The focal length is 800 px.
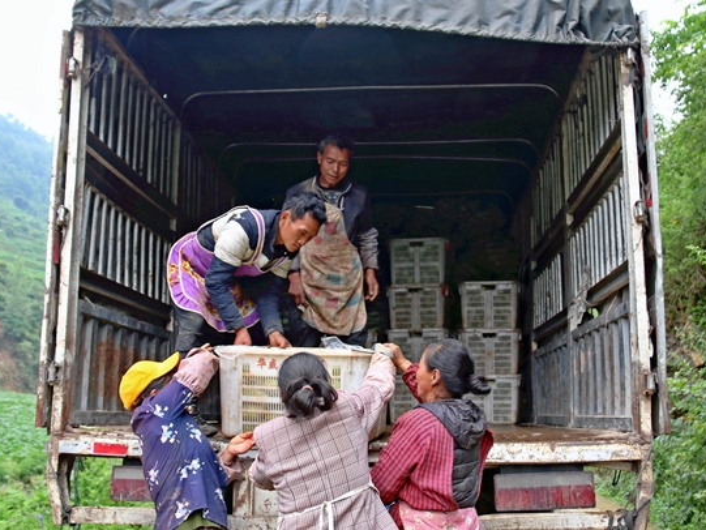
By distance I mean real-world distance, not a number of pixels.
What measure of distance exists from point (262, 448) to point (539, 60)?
3915 millimetres

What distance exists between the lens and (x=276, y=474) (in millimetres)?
3021

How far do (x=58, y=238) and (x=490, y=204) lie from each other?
19.2 feet

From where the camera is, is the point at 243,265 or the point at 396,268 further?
the point at 396,268

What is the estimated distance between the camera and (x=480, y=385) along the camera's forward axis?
3.22 metres

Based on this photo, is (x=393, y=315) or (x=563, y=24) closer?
(x=563, y=24)

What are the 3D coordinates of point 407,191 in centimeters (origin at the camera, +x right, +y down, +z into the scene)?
(61, -81, 884)

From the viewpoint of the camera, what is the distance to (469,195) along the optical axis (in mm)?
8923

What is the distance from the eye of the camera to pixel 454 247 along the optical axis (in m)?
8.53

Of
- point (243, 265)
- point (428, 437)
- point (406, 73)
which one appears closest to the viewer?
point (428, 437)

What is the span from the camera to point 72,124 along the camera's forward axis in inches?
163

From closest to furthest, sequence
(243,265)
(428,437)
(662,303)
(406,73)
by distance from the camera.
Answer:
(428,437) < (662,303) < (243,265) < (406,73)

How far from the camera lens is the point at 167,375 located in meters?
3.64

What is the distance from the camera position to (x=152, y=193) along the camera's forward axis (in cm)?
563

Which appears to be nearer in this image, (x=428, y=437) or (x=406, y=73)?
(x=428, y=437)

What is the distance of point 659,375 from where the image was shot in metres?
3.73

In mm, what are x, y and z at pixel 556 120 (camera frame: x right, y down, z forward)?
(1665, -1179, 6544)

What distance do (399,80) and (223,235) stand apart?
2654 millimetres

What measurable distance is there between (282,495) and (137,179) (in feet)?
9.67

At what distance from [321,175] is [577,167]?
1814mm

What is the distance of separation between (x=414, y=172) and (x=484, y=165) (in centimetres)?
74

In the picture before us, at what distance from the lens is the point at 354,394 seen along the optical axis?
10.5 ft

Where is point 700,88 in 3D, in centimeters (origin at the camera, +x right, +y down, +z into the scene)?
(380, -193, 875)
